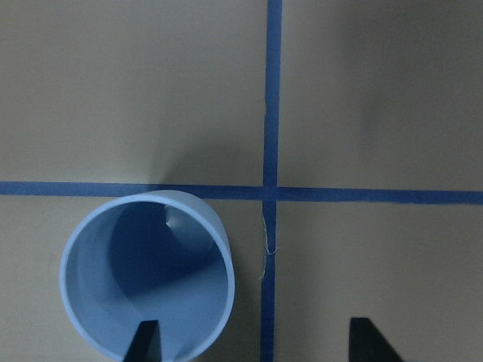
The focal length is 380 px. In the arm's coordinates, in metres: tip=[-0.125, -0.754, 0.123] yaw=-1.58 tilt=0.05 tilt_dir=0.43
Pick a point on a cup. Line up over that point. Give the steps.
Cup: pixel (148, 257)
Spot straight below the gripper: (245, 266)
Error right in the image ≈ -0.067 m
Error up in the image ≈ 0.010 m
Image right, in the arm's axes = (cos(yaw), sin(yaw)) = (cos(-1.58), sin(-1.58)) = (-0.009, -1.000)
Image up, in the arm's axes = (-sin(yaw), cos(yaw)) = (1.000, -0.009)
Move = error right × image right + error up × image up = -0.067 × (-0.009, -1.000) + 0.010 × (1.000, -0.009) = (0.011, 0.067) m
Goal = tip + move = (-0.125, -0.754) + (0.011, 0.067) = (-0.114, -0.687) m
Length of the move = √(0.011² + 0.067²) = 0.068 m
Lined up already (within 0.02 m)? 0.068 ≥ 0.02, so no
